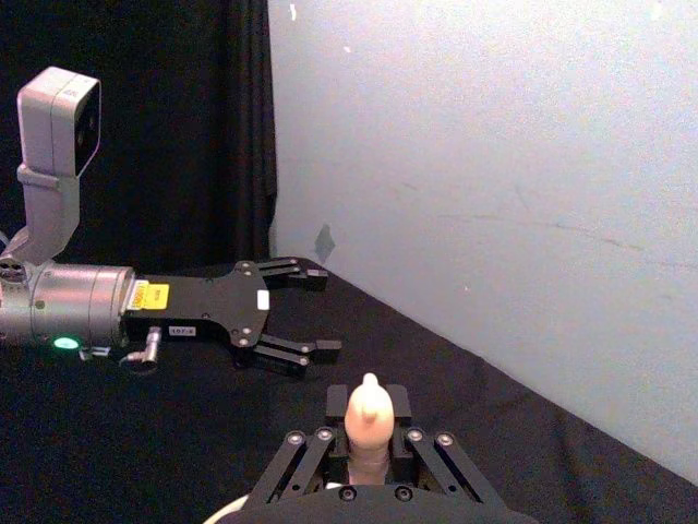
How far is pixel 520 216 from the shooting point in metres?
0.45

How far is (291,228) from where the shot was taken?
899mm

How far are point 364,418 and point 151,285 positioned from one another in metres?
0.23

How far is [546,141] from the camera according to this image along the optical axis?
41.8cm

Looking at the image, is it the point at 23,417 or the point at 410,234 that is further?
the point at 410,234

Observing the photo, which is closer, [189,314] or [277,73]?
[189,314]

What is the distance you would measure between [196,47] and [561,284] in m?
0.79

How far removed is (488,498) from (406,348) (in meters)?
0.42

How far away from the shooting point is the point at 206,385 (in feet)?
1.42

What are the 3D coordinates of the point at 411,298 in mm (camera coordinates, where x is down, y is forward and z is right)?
(52, 613, 93)

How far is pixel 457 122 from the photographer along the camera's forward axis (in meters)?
0.50

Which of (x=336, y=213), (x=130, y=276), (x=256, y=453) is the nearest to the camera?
(x=130, y=276)

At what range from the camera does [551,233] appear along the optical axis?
1.399 feet

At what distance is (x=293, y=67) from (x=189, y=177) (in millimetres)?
310

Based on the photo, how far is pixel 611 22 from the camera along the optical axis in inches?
14.09

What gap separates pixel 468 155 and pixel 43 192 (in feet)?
1.37

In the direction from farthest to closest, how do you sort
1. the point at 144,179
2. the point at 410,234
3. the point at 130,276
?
the point at 144,179, the point at 410,234, the point at 130,276

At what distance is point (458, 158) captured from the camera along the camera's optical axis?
511mm

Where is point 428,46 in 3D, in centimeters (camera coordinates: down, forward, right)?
(-26.7, 52.8, 10.1)

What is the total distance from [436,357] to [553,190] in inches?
8.89

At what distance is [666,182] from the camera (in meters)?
0.34

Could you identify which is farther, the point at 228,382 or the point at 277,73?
the point at 277,73

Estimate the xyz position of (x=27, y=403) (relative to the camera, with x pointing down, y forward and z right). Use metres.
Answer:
(0.128, 0.387, -0.290)
